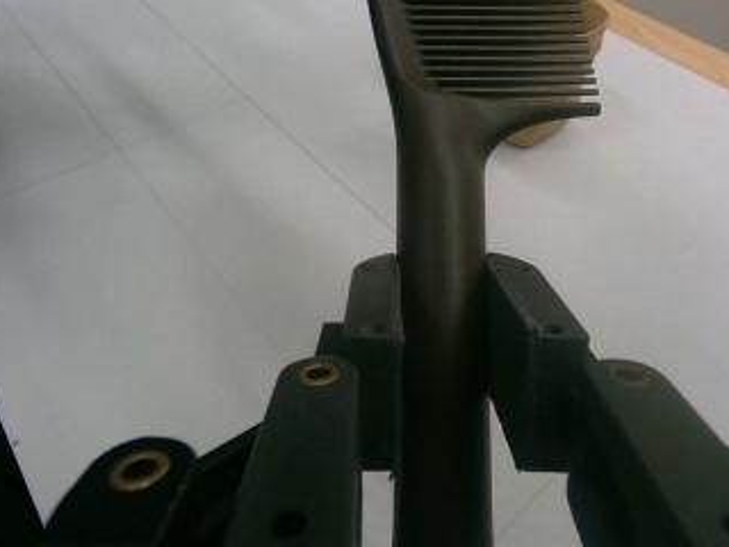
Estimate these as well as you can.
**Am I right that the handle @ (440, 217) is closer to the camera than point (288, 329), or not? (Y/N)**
Y.

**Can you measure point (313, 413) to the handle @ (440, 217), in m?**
0.041 m.

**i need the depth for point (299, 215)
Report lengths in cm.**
29.0 cm.

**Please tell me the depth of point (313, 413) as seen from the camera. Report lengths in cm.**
6.3 cm.

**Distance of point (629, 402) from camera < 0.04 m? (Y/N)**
N.

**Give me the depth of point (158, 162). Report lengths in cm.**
31.5 cm.

